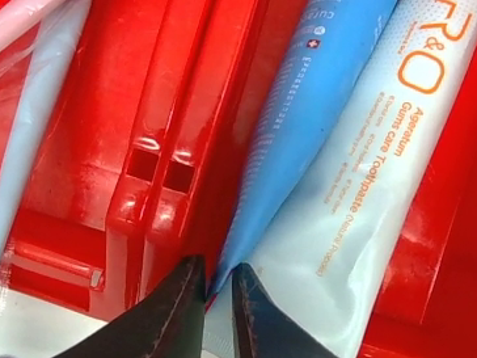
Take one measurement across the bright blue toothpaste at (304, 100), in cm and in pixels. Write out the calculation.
True size ≈ 2.4 cm
Edge pixels: (272, 85), (337, 117)
Size in pixels = √((337 - 272)² + (117 - 85)²) = 72 px
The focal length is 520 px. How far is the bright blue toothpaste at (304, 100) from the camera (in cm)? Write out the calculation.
Depth = focal length × true size / size in pixels = 520 × 2.4 / 72 = 17.3 cm
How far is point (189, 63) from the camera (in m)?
0.132
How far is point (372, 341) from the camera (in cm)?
17.5
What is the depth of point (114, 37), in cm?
20.2
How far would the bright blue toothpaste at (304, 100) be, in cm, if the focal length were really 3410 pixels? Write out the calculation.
Depth = focal length × true size / size in pixels = 3410 × 2.4 / 72 = 113.7 cm
